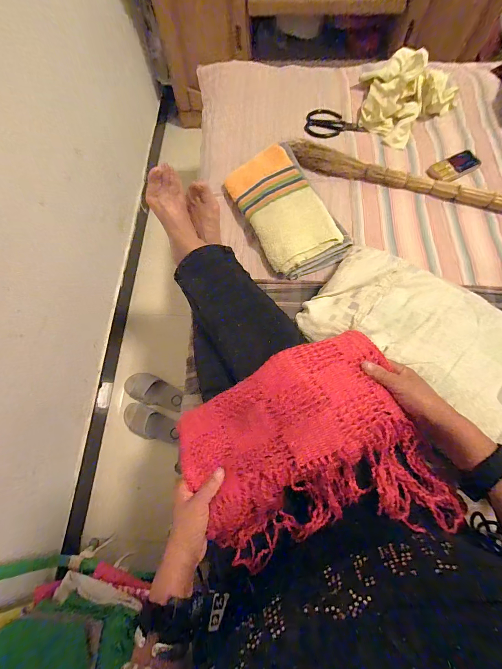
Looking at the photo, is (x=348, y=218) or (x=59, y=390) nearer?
(x=348, y=218)

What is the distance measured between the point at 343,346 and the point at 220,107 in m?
0.861

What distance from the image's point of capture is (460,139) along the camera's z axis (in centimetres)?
76.8

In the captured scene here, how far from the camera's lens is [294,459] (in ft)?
1.230

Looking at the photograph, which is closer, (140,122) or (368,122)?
(368,122)

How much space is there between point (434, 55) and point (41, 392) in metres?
1.870

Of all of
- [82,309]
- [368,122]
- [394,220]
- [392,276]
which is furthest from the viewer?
[82,309]

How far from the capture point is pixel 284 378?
1.352ft

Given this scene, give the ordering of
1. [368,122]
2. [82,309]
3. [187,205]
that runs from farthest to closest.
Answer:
[82,309] > [368,122] > [187,205]

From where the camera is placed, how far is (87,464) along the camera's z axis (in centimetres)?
94.3

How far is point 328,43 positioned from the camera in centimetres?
129.4

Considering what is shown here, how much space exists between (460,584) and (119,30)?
2.013 meters

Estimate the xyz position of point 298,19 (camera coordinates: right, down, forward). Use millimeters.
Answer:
(204, -1358, 1263)

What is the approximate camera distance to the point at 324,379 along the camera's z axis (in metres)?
0.410

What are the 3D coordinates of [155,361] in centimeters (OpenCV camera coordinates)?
(-40.9, 11.4, 126.1)

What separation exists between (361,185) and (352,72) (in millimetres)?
444

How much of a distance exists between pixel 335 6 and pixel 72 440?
1.907 m

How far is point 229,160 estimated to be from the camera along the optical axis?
820 mm

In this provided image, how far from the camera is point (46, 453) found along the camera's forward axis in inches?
31.62

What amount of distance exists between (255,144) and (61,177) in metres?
0.788

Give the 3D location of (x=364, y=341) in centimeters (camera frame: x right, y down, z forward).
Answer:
(18.4, 1.2, 47.6)

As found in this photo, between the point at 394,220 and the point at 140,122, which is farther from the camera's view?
the point at 140,122

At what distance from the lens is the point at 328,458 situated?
1.205 feet
